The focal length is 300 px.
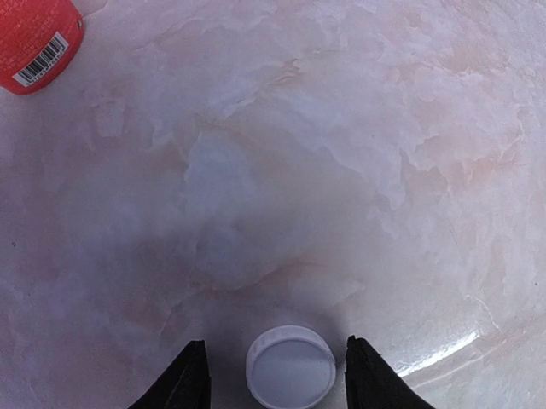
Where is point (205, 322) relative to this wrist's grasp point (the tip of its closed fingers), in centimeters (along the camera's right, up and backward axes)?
(-2.5, 1.0, -0.4)

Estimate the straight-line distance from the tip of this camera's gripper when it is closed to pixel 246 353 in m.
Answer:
0.011

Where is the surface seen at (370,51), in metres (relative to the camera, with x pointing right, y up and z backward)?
(0.042, 0.066, -0.114)

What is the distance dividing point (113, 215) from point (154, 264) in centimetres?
2.5

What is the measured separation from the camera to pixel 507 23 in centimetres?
12.4

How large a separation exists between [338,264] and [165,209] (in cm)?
6.4

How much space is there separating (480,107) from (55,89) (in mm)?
199

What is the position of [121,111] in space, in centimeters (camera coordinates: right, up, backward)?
(-6.1, 3.8, -10.6)

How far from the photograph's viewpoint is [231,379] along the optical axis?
3.79 inches

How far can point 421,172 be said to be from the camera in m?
0.108

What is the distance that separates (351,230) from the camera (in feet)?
0.343

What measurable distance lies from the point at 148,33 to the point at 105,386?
0.151 meters

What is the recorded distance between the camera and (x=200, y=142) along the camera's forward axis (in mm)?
106

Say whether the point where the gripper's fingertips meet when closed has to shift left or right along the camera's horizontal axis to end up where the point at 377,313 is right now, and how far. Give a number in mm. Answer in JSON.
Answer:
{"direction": "right", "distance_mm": 37}

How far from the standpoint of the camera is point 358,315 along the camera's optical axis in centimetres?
10.1

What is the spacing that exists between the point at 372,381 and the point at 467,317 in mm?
65

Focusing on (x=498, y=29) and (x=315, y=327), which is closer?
(x=315, y=327)

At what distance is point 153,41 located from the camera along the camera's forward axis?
110 millimetres

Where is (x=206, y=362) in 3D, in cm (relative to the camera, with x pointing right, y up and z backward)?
(-2.4, -5.6, -9.5)

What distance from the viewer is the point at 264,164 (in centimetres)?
10.6

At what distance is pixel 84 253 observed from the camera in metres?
0.099

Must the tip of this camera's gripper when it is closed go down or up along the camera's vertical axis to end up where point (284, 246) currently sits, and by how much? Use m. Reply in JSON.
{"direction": "up", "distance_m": 0.036}

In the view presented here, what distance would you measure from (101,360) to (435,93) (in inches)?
7.00

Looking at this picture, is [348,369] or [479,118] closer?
[348,369]
